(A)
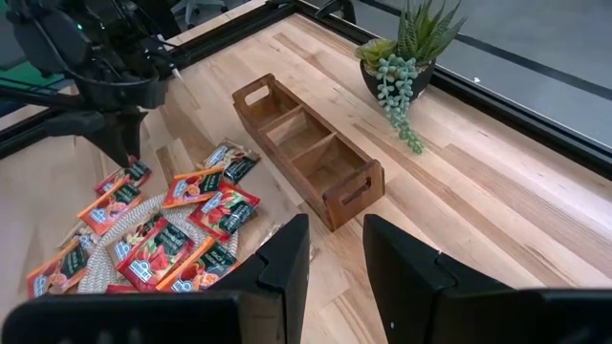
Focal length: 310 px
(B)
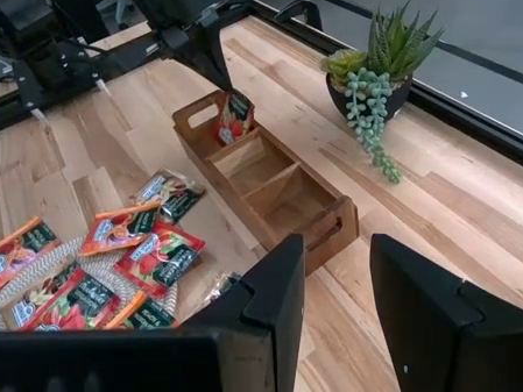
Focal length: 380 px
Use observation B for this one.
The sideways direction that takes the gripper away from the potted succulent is left.
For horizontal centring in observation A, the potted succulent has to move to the left.
